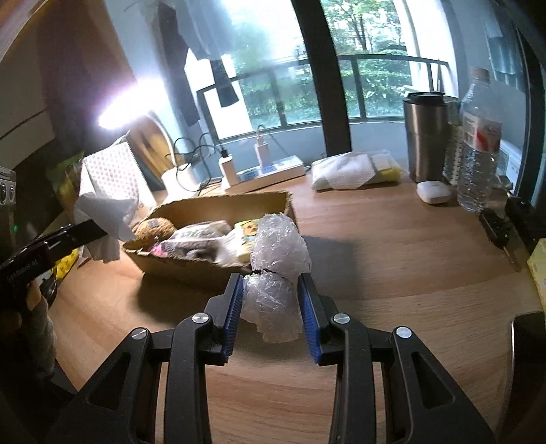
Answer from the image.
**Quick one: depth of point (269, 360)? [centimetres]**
17.1

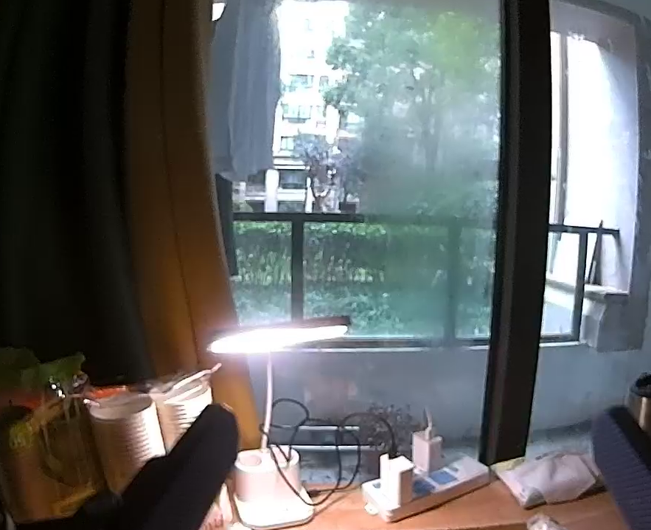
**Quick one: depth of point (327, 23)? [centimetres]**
68.5

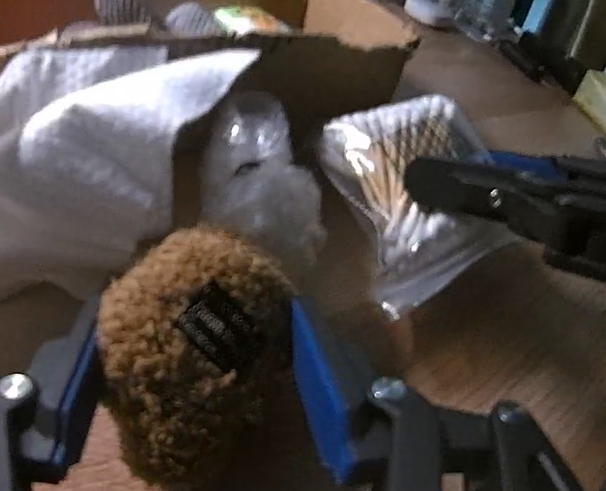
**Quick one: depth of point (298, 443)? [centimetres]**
13.8

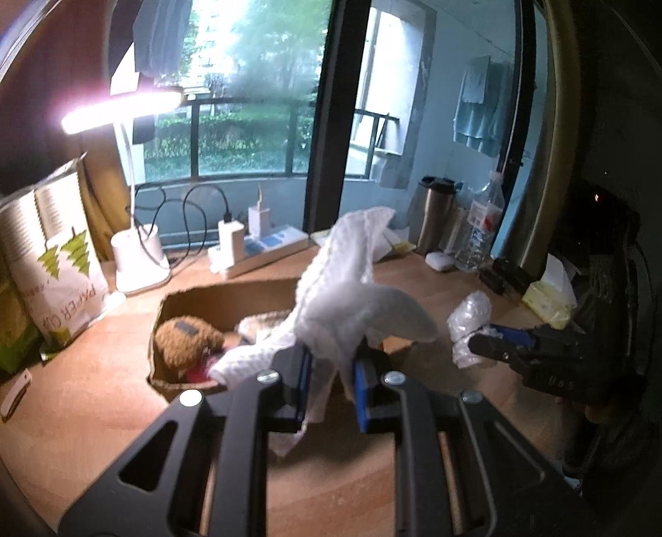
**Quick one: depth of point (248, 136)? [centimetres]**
49.3

